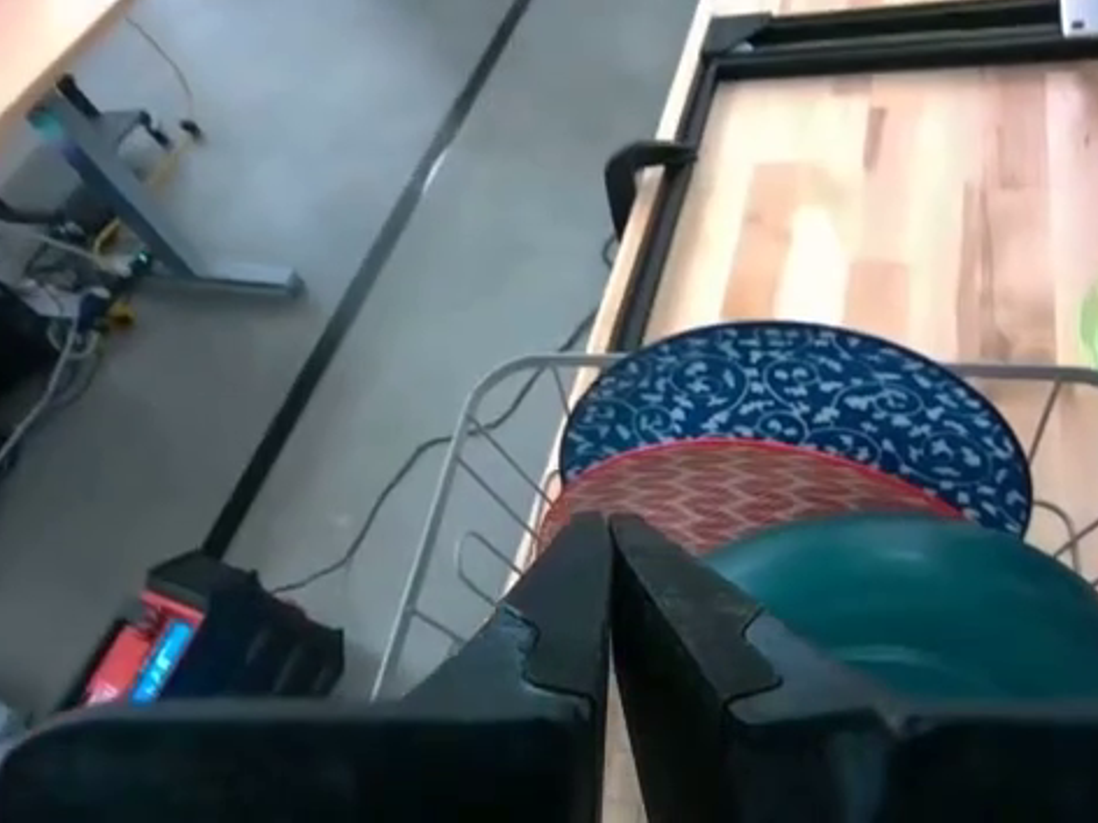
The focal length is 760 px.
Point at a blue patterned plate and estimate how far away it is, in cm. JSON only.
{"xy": [808, 384], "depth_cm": 31.9}
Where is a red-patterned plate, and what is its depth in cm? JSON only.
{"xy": [710, 489], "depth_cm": 28.2}
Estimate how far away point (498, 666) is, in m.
0.063
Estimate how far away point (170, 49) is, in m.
3.103
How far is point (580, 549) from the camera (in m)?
0.091
